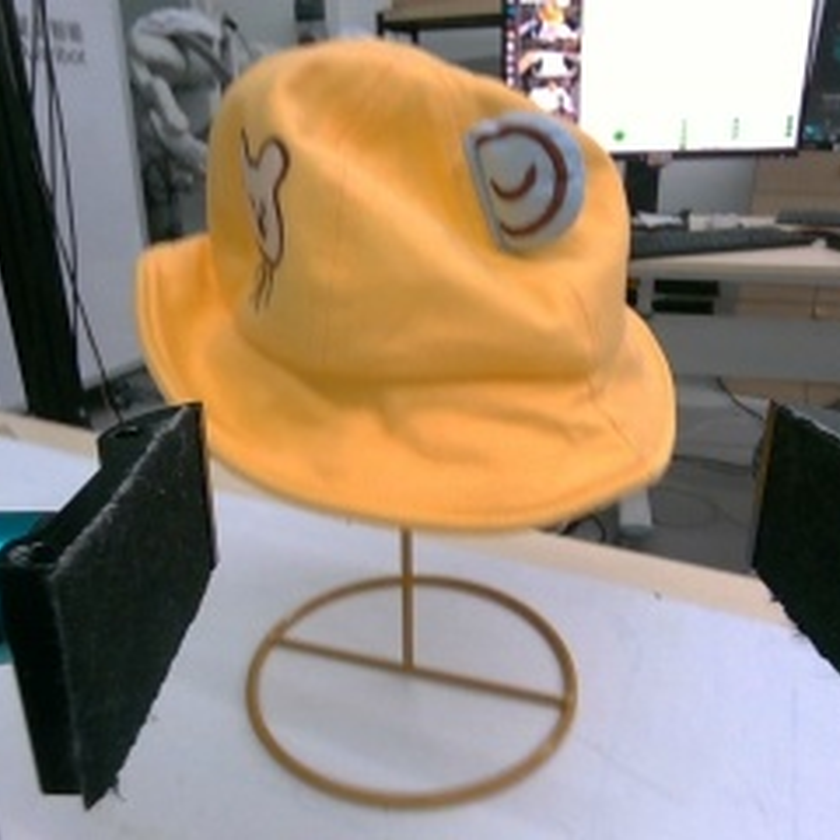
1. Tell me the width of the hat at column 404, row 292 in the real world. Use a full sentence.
Measured across, the hat at column 404, row 292 comes to 17.0 cm.
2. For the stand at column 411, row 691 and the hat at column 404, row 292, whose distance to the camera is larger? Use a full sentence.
Of the stand at column 411, row 691 and the hat at column 404, row 292, the one sitting further away is the stand.
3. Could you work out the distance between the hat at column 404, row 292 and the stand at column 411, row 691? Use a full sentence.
The segment joining the hat at column 404, row 292 and the stand at column 411, row 691 has a length of 22.1 cm.
